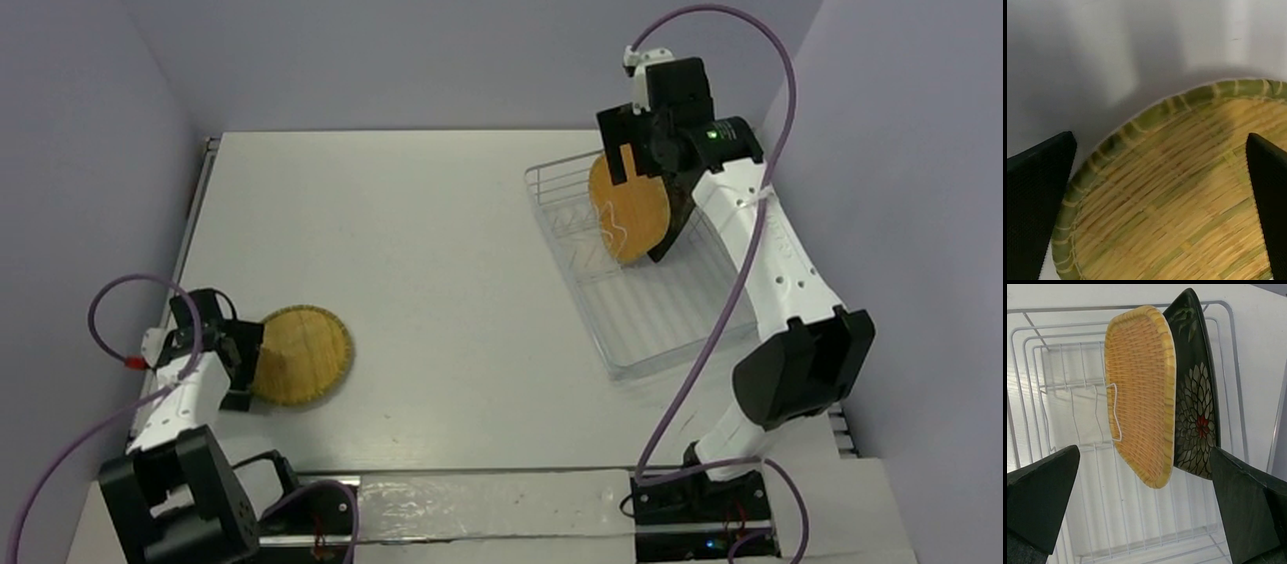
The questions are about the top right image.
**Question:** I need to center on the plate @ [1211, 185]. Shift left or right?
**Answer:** That's right.

